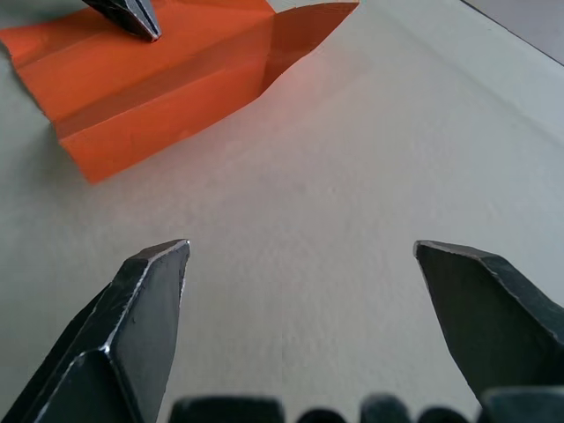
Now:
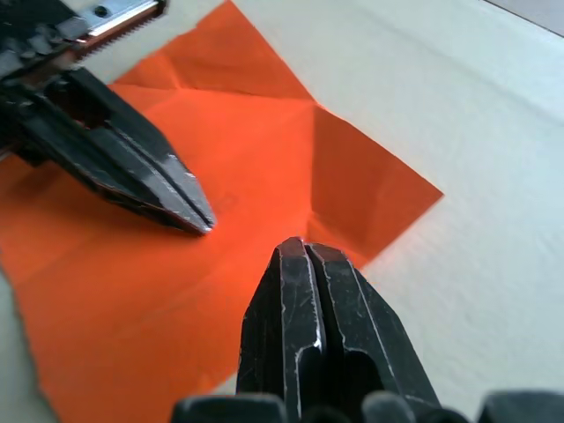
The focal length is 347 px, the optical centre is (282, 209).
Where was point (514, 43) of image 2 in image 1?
[504, 52]
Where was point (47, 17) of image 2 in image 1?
out of view
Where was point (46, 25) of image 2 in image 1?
out of view
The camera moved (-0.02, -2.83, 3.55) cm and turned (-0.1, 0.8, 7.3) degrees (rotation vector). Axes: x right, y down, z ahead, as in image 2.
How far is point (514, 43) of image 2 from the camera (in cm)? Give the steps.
Match in image 1: (504, 52)
Lens distortion: small
With the camera's turn undone = (504, 52) rotated by (0.1, -0.8, -7.3) degrees = (476, 26)
Shift in x = 476 - 514 = -38 px
Pixels from centre = 476 - 282 = 194 px
Depth = (focal length * move right - pixels from centre * move ahead) / shift = (347 * (-0.02) - 194 * 3.55) / (-38) = (-6.94 - 688.7) / (-38) = -695.64 / (-38) = 18.3 cm
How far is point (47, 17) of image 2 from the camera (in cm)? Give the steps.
Match in image 1: out of view, so can't triangulate
Estimated depth ~ 11.7 cm
